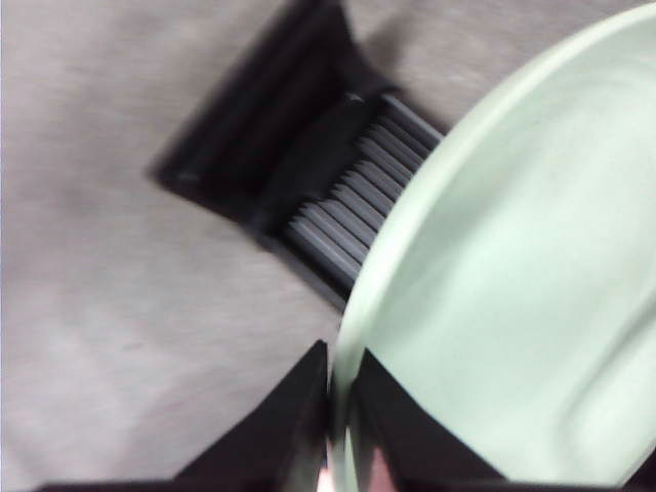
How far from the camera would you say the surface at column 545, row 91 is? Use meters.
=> Estimated at 0.122 m.
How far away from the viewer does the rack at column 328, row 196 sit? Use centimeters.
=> Around 25.1 cm.
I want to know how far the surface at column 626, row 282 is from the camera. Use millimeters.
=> Its depth is about 194 mm.
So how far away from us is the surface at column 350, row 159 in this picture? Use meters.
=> 0.245 m or so.
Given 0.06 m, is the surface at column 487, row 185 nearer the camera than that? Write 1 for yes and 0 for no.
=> 0
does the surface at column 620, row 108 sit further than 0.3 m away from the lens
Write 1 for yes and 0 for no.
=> 0
